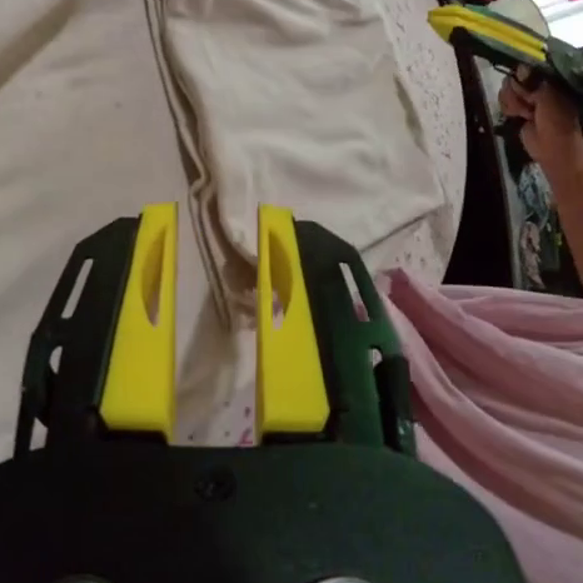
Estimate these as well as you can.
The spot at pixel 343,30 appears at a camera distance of 33 cm.
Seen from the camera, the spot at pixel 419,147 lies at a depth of 44 cm.
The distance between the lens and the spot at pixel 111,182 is 17 cm.
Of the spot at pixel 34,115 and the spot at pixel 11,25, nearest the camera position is the spot at pixel 11,25.
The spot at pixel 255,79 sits 24 cm from the camera.
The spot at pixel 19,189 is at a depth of 14 cm.
